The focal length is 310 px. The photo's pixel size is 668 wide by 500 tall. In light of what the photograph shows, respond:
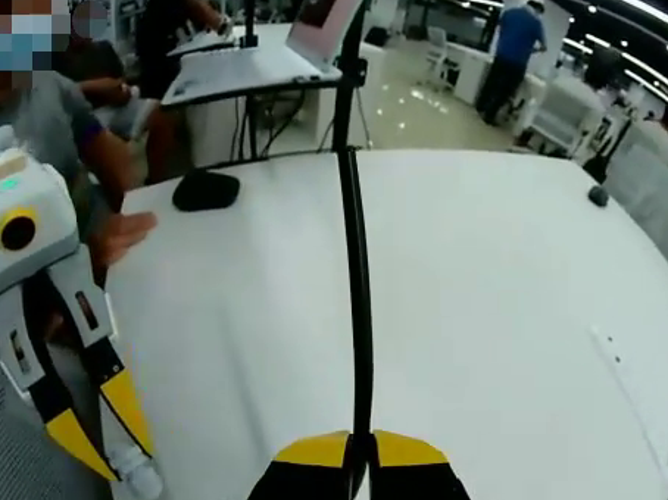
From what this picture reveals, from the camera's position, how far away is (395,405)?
0.238m

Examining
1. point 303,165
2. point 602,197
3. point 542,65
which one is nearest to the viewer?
point 303,165

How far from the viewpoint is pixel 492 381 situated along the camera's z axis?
25.6 centimetres

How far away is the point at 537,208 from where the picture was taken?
0.499m

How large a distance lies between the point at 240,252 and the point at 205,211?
0.331 ft

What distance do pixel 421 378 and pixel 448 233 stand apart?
220mm

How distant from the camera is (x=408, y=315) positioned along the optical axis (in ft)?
1.004

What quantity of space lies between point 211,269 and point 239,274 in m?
0.034

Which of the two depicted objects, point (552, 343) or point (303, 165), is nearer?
point (552, 343)

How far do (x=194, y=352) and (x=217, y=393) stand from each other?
4.7cm

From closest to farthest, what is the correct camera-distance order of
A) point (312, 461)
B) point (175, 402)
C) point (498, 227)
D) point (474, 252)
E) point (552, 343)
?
point (312, 461) → point (175, 402) → point (552, 343) → point (474, 252) → point (498, 227)

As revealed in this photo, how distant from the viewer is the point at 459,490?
5.4cm

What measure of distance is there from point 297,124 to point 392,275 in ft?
7.289

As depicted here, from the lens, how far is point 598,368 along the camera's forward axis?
0.264 m

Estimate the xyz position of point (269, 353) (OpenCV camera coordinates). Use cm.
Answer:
(-5.8, 9.2, 26.4)

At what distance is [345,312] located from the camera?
11.89 inches

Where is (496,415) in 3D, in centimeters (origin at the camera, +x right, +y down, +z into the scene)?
(15.1, 15.1, 23.0)

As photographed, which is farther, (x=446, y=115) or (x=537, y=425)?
(x=446, y=115)

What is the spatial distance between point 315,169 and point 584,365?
1.573ft

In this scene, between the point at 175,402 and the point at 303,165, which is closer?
the point at 175,402

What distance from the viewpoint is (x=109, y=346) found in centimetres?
13.4

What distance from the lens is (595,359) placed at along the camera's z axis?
10.79 inches

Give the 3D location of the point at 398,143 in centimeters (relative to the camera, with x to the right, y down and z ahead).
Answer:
(47.2, -81.3, 222.2)
